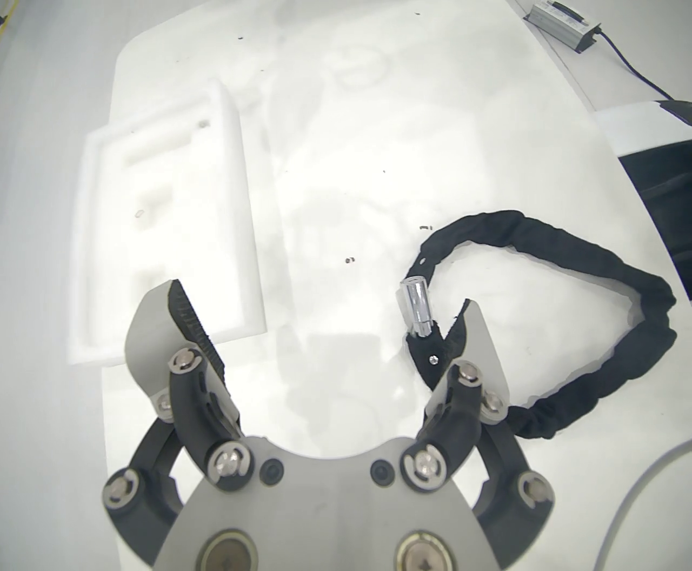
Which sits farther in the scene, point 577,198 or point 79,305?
point 79,305

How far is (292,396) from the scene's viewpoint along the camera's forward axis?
0.784 ft

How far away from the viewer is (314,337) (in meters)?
0.248

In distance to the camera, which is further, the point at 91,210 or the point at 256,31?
the point at 256,31

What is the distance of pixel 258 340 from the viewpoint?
25.7 centimetres

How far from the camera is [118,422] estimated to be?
0.262 metres

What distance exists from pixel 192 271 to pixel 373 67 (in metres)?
0.323

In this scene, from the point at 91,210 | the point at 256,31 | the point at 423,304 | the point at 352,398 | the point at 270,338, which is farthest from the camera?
the point at 256,31

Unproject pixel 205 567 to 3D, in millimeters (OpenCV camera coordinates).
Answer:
(-24, 53, 45)

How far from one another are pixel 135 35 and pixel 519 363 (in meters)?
0.769

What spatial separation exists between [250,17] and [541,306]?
0.555 meters

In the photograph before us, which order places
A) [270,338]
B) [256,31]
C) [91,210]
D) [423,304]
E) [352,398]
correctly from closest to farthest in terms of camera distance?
[423,304] → [352,398] → [270,338] → [91,210] → [256,31]

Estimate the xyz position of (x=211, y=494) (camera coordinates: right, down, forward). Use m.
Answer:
(-0.026, 0.045, 0.054)

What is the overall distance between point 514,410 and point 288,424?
18.6 centimetres

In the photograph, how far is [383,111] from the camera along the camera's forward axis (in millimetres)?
291

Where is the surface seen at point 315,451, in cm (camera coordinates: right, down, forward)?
(-1.4, 14.3, 22.4)

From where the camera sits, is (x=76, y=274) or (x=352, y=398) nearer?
(x=352, y=398)

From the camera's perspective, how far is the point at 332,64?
32.0cm

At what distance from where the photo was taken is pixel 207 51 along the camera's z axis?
0.370m

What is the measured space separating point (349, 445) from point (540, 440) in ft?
0.506

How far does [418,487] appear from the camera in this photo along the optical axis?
5.4 centimetres

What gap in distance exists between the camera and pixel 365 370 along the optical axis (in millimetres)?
233
